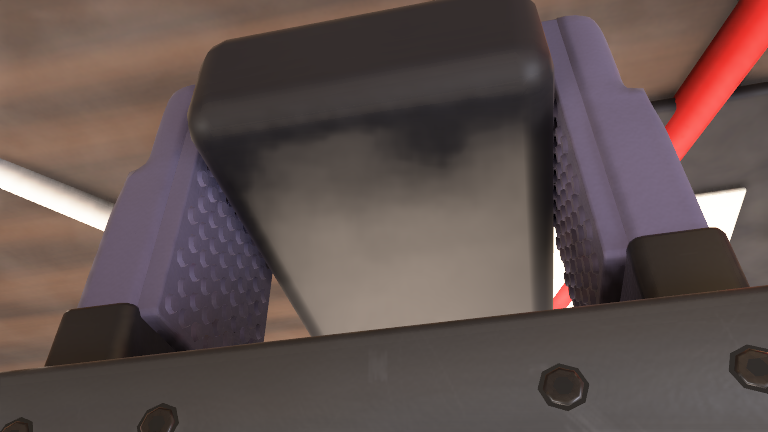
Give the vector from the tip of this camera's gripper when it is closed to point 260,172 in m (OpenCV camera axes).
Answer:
(-0.022, 0.012, -0.025)

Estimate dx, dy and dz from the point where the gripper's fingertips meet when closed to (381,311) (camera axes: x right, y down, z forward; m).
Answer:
(-0.002, 0.040, 0.009)

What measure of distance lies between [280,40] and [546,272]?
0.233 feet

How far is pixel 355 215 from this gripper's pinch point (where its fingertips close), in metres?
0.026

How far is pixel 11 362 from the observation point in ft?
1.516

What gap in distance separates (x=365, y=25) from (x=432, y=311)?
0.066 metres

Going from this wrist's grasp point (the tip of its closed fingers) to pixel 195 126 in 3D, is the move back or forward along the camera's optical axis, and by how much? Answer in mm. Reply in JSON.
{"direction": "back", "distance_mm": 31}

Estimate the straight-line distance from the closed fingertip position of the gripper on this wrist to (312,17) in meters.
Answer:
0.130

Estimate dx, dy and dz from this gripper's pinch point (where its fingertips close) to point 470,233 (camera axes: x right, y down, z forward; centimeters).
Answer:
(1.5, 2.2, -1.2)

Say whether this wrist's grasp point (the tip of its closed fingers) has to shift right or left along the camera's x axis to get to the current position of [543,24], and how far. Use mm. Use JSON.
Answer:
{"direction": "right", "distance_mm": 27}

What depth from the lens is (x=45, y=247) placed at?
35.4 cm

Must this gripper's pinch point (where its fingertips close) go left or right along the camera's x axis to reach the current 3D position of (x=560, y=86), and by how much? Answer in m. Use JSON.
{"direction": "right", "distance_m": 0.027}

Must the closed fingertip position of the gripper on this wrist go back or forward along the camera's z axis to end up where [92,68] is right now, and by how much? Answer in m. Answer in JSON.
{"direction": "forward", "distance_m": 0.130}

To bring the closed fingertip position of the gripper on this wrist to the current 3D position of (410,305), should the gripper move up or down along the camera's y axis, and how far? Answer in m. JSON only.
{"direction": "down", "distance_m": 0.039}

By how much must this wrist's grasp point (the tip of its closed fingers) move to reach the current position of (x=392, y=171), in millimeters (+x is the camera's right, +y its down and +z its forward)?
(0, 11, -25)

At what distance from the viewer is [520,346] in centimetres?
6.5

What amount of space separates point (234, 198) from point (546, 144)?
0.055m

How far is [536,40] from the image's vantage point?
9.3 cm

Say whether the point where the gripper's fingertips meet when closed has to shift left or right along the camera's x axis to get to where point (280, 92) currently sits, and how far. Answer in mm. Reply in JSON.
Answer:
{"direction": "left", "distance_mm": 17}

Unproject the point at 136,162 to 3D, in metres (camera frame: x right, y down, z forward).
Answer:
(-0.120, -0.026, 0.303)
